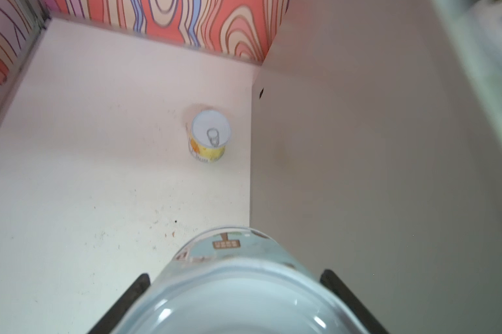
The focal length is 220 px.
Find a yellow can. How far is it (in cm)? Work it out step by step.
Position in the image: (211, 131)
Opposite edges: (200, 160), (217, 111)
Size in pixels = √((217 − 200)² + (160 − 111)²) = 52 px
Actual size ≈ 9.4 cm
Distance from the camera = focal length × actual size ÷ size in pixels = 220 × 9.4 ÷ 52 = 39.8 cm
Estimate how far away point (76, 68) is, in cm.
44.4
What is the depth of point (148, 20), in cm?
51.6
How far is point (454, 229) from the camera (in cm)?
10.6
